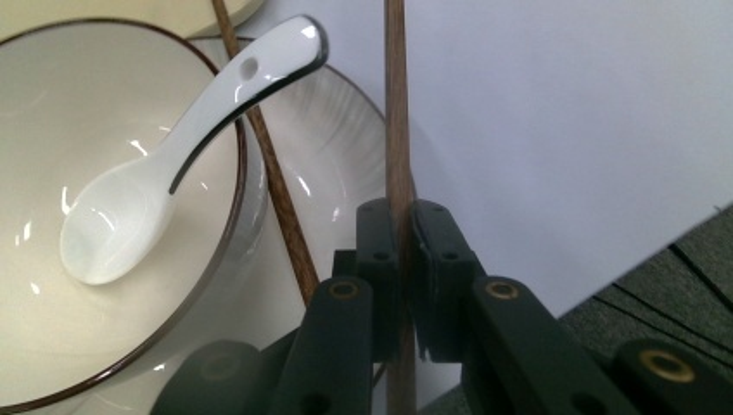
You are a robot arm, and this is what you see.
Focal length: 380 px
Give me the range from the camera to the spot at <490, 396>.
0.069m
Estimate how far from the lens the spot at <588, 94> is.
0.181m
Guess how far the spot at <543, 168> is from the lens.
0.172m
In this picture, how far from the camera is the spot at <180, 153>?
0.113m
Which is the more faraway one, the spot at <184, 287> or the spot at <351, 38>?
the spot at <351, 38>
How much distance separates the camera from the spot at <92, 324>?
0.137m
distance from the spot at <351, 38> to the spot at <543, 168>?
0.118m
